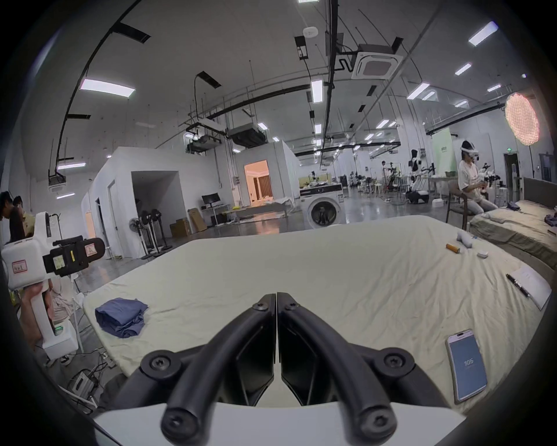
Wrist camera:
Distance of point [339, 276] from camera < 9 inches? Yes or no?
no

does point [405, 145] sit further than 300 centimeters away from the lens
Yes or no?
yes

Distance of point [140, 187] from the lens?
Relative to the camera, point [140, 187] sits at a depth of 506.5 centimeters.

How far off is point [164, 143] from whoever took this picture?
The range from the camera to point [164, 143] is 664.8 centimeters.

